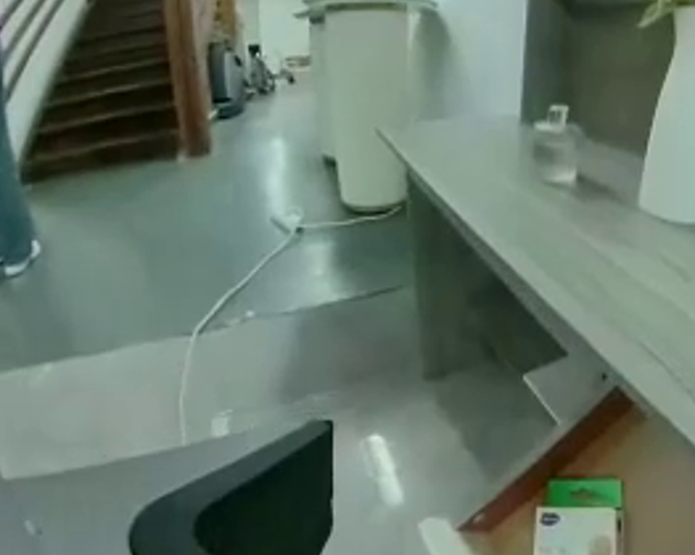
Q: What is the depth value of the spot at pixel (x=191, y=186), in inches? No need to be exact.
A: Around 81 inches
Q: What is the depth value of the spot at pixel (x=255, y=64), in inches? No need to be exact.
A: Around 194 inches
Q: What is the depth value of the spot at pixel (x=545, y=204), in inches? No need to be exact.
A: Around 16 inches
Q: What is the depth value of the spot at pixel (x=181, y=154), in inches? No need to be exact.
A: Around 103 inches
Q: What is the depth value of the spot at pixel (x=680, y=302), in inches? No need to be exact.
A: Around 9 inches
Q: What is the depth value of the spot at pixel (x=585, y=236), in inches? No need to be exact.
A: Around 13 inches
